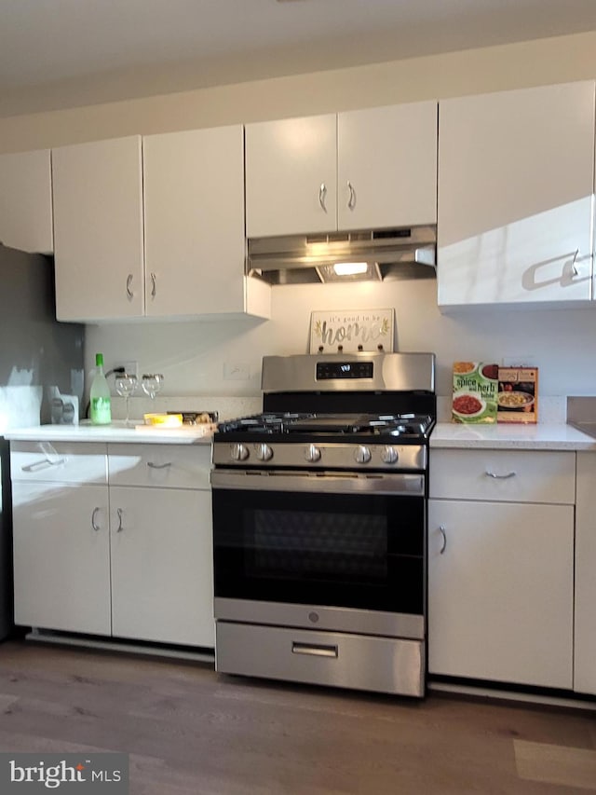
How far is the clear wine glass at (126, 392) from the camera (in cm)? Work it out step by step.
Opposite edges: (126, 372), (126, 423)
Physical size ~ 23.6 cm
Size in pixels = 423 - 372 = 51 px
Focal length ~ 580 px
Distance from the camera = focal length * physical size / size in pixels = 580 * 23.6 / 51 = 268.4 cm
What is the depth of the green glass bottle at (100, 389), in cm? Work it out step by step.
Opposite edges: (100, 353), (100, 425)
Physical size ~ 33.2 cm
Size in pixels = 425 - 353 = 72 px
Distance from the camera = focal length * physical size / size in pixels = 580 * 33.2 / 72 = 267.4 cm
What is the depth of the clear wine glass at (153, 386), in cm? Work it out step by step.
Opposite edges: (152, 374), (152, 399)
Physical size ~ 12.0 cm
Size in pixels = 399 - 374 = 25 px
Distance from the camera = focal length * physical size / size in pixels = 580 * 12.0 / 25 = 278.4 cm
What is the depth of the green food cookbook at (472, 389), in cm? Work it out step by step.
Opposite edges: (475, 362), (475, 424)
Physical size ~ 24.8 cm
Size in pixels = 424 - 362 = 62 px
Distance from the camera = focal length * physical size / size in pixels = 580 * 24.8 / 62 = 232.0 cm
